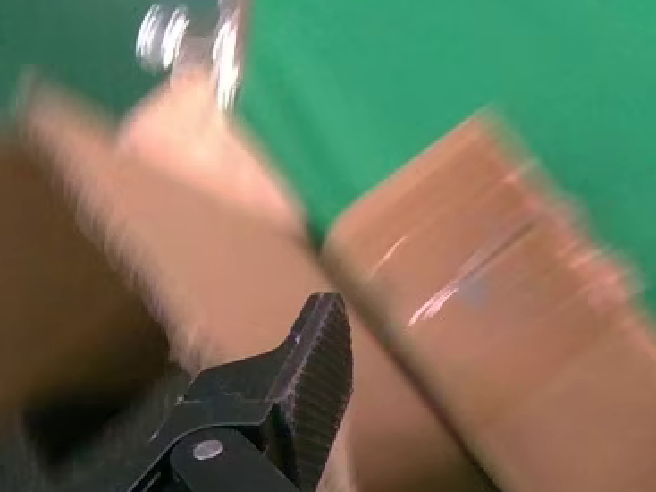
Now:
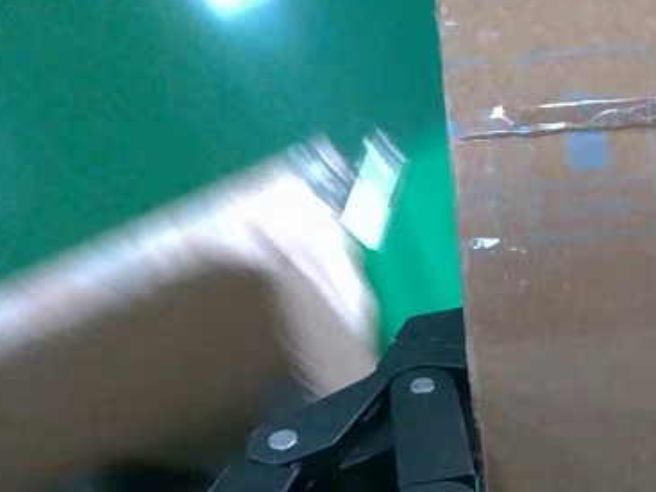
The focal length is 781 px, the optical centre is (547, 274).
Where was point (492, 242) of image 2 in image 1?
moved
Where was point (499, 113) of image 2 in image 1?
moved
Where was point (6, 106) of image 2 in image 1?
out of view
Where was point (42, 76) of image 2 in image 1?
out of view
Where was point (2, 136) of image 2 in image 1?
out of view
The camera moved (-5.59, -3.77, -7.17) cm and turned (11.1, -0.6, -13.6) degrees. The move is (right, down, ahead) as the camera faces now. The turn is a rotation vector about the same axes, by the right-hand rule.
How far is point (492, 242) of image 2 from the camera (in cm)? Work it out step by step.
Same point in image 1: it moved, so can't triangulate
Estimated depth ≈ 12.1 cm
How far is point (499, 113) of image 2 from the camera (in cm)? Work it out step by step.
Same point in image 1: it moved, so can't triangulate
Estimated depth ≈ 12.1 cm
